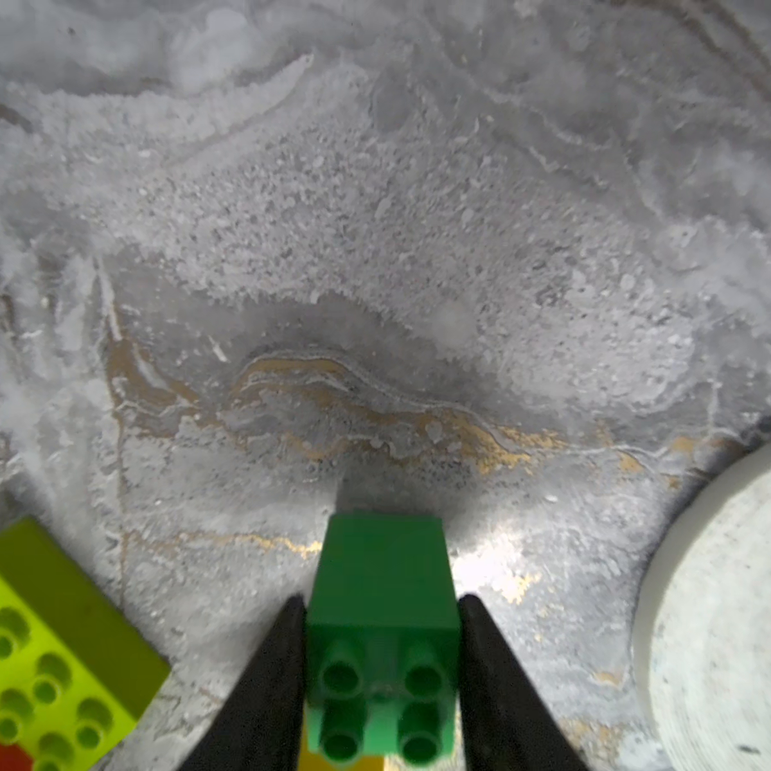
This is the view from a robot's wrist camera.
- How far ahead of the fingertips is the green brick near (x=34, y=646), measured along the gripper's pointing direction?
- 0.012 m forward.
- For alignment with the green brick near (x=34, y=646), is a left correction of the hand required?
- Yes.
